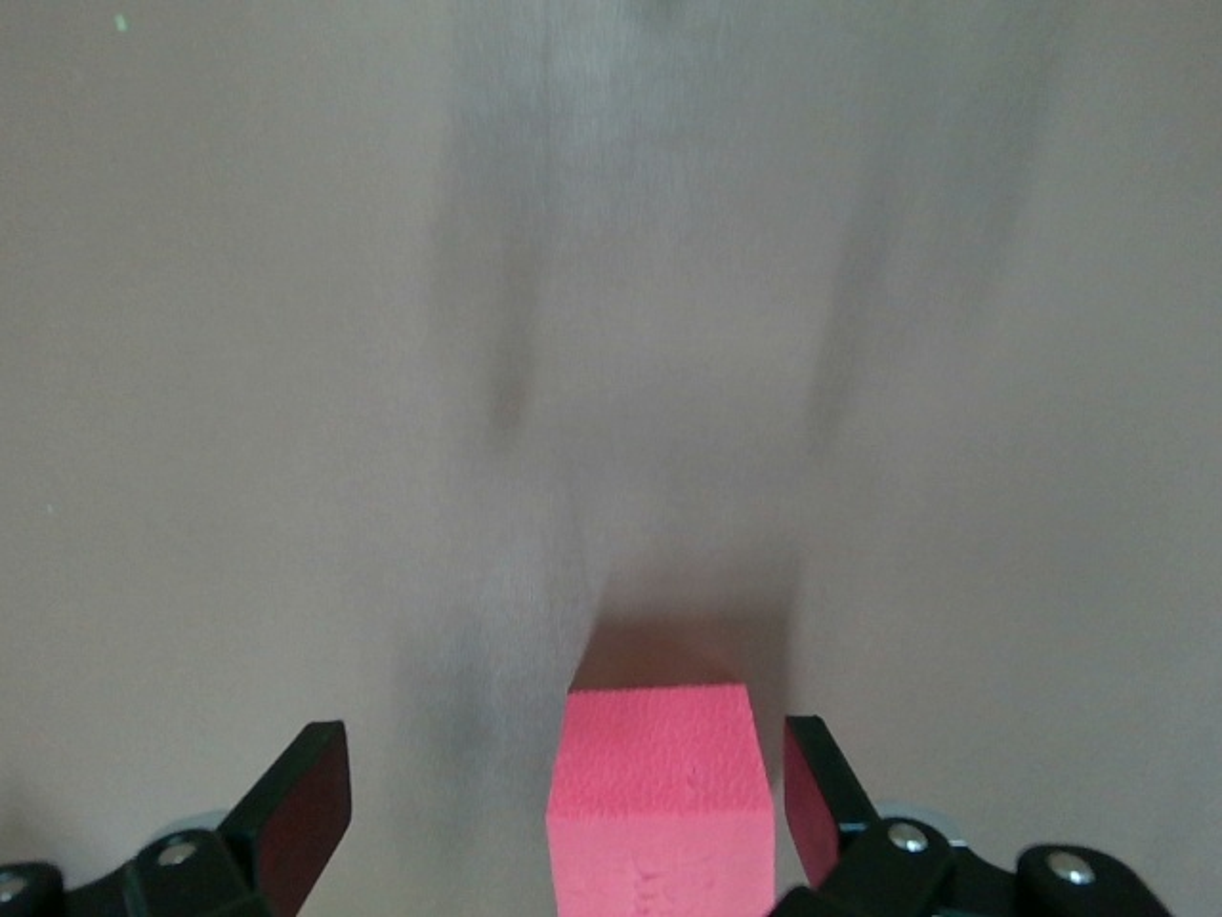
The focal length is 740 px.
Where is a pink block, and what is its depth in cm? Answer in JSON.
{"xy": [659, 807], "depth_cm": 18.7}
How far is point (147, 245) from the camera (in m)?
0.218
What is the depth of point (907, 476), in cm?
22.5
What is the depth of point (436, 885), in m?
0.271
